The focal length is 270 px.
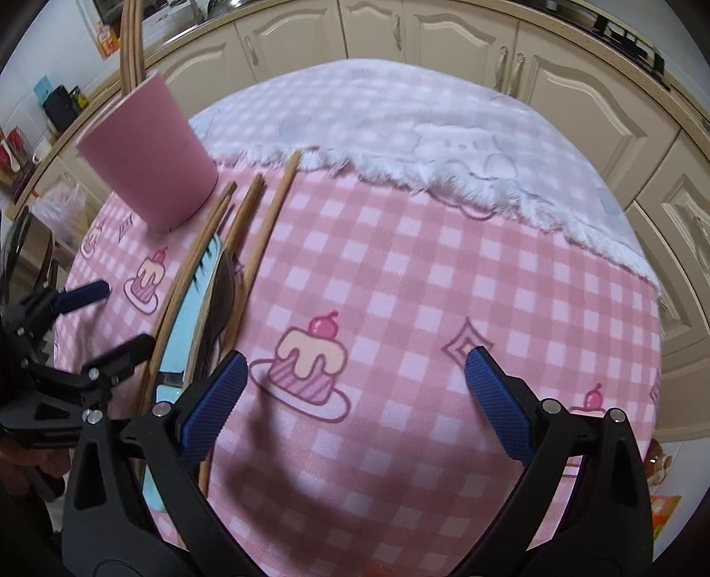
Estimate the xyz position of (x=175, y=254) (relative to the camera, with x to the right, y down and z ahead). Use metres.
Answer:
(-0.134, -0.014, 0.170)

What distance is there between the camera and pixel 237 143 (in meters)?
0.21

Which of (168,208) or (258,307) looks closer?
(258,307)

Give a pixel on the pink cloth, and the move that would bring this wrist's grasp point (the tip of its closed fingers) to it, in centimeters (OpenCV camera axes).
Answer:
(443,289), offset (4.3, -2.8, 0.6)

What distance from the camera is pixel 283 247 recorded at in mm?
158

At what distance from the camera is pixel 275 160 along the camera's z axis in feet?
0.63

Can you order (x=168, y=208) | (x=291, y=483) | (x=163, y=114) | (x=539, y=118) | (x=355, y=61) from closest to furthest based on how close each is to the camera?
(x=291, y=483)
(x=163, y=114)
(x=168, y=208)
(x=539, y=118)
(x=355, y=61)

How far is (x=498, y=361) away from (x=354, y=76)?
0.30m

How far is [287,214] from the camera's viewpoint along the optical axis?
0.17 metres

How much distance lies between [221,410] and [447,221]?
0.484 feet

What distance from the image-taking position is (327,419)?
114 mm

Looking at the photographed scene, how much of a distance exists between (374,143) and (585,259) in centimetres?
16.8

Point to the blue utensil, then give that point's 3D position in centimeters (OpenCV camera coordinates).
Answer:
(186, 320), at (-10.3, 2.8, 14.1)

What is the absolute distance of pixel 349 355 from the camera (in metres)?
0.13

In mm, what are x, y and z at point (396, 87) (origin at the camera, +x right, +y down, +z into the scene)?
(39, -184, 224)

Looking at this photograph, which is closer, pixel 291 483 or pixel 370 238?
pixel 291 483

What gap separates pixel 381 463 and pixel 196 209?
0.21 meters

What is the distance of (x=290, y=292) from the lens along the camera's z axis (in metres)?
0.14

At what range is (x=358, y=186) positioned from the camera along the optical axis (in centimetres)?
17.1
